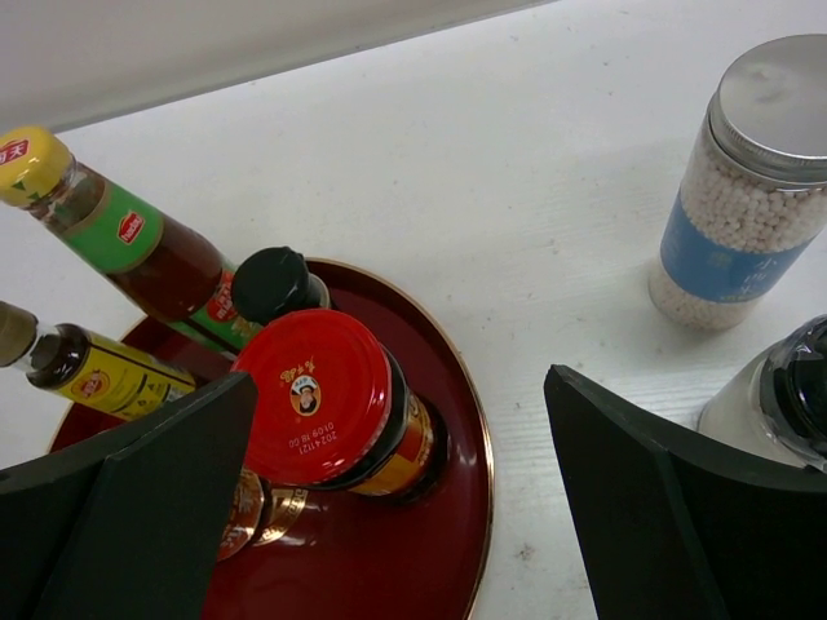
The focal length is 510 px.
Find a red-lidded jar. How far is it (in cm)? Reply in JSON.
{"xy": [340, 423], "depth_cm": 17.7}
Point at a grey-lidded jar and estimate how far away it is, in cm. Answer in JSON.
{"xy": [751, 203], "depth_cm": 19.1}
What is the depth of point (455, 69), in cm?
43.1
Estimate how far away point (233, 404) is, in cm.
13.1
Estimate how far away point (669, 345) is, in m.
0.295
